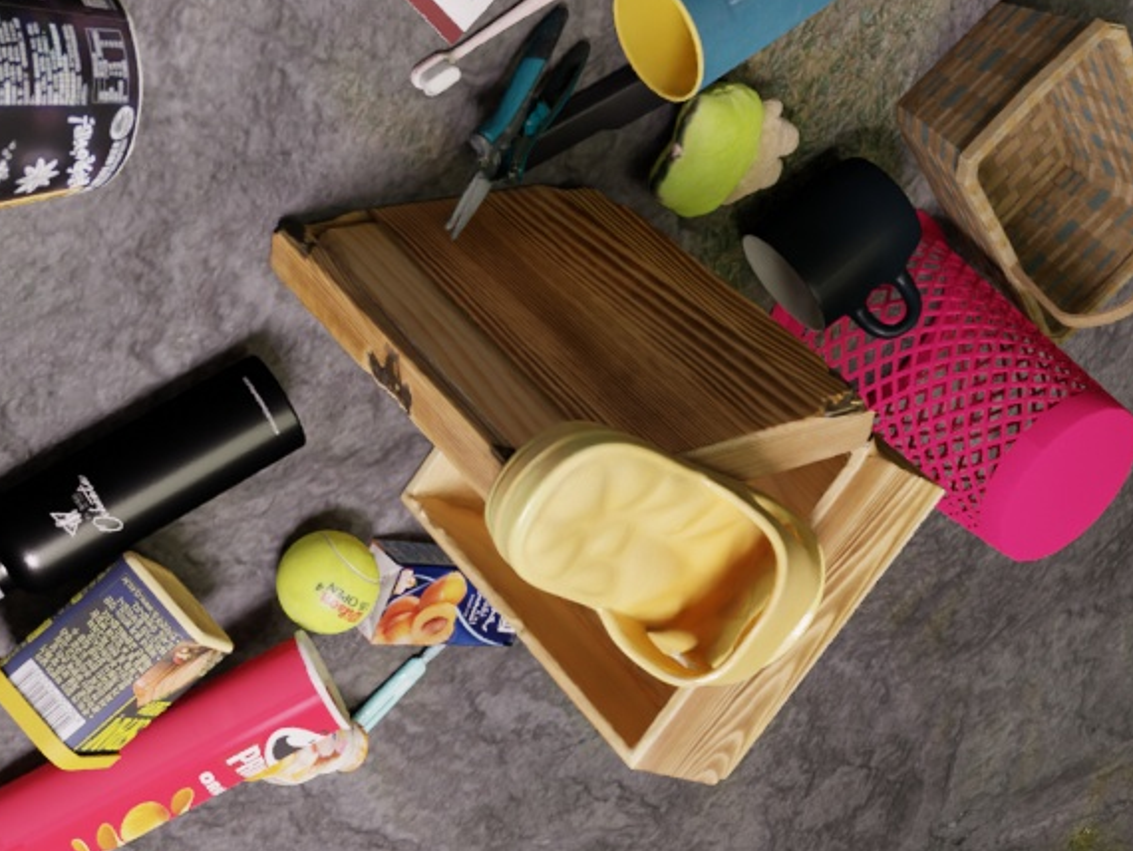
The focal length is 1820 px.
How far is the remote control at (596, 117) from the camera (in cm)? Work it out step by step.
Opposite edges: (525, 170), (665, 99)
Actual size parallel to the image plane ≈ 9.4 cm
Apparent size = sqrt((665 - 525)^2 + (170 - 99)^2) = 157 px
Distance = focal length * actual size / apparent size = 1820 * 9.4 / 157 = 109.0 cm
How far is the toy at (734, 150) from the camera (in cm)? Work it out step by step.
Opposite edges: (748, 86), (683, 218)
Actual size parallel to the image plane ≈ 9.3 cm
Apparent size = sqrt((748 - 683)^2 + (218 - 86)^2) = 147 px
Distance = focal length * actual size / apparent size = 1820 * 9.3 / 147 = 115.1 cm
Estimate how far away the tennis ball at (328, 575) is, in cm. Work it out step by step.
Opposite edges: (274, 581), (380, 581)
Actual size parallel to the image plane ≈ 6.7 cm
Apparent size = 380 - 274 = 106 px
Distance = focal length * actual size / apparent size = 1820 * 6.7 / 106 = 115.0 cm
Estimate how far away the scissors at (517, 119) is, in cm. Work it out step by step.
Opposite edges: (568, 11), (447, 229)
Actual size parallel to the image plane ≈ 14.3 cm
Apparent size = sqrt((568 - 447)^2 + (229 - 11)^2) = 249 px
Distance = focal length * actual size / apparent size = 1820 * 14.3 / 249 = 104.5 cm
